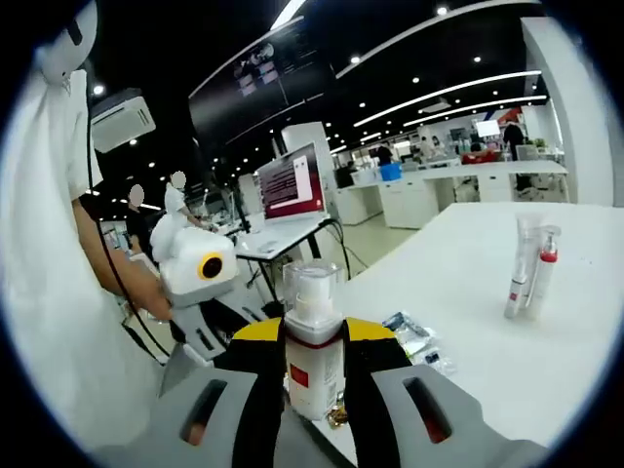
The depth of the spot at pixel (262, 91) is 21.4 in.
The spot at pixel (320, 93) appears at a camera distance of 19.5 in.
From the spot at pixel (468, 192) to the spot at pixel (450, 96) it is 111.5 in.
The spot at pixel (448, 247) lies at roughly 22.5 in from the camera.
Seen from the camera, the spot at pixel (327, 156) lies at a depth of 190.9 in.
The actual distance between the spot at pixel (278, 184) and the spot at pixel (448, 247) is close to 25.3 in.
